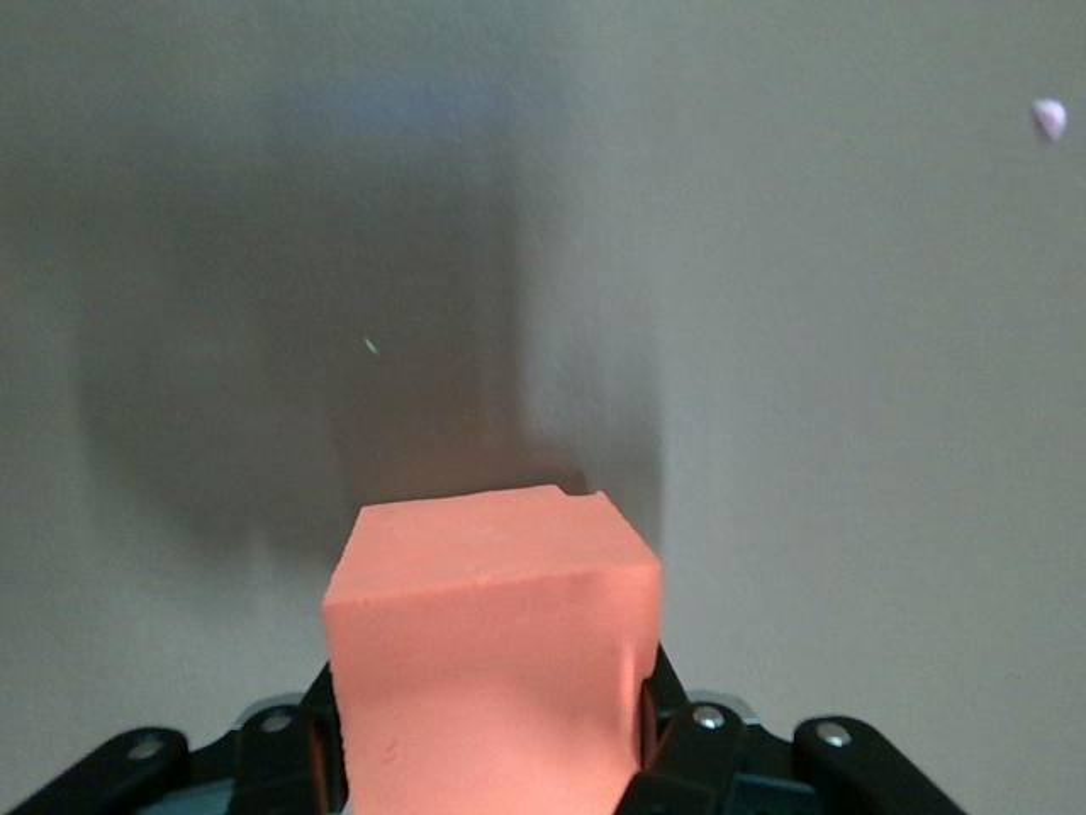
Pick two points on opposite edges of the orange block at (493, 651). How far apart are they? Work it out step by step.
Real span ≈ 6.1 cm
Opposite edges: (330, 651), (655, 651)
Span in pixels = 655 - 330 = 325 px
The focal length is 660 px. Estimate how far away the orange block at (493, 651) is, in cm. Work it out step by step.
Depth = focal length * real span / span in pixels = 660 * 6.1 / 325 = 12.4 cm
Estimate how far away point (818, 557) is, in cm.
19.6
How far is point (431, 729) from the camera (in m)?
0.122
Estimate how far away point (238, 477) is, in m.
0.164
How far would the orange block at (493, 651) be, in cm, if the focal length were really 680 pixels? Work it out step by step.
Depth = focal length * real span / span in pixels = 680 * 6.1 / 325 = 12.8 cm
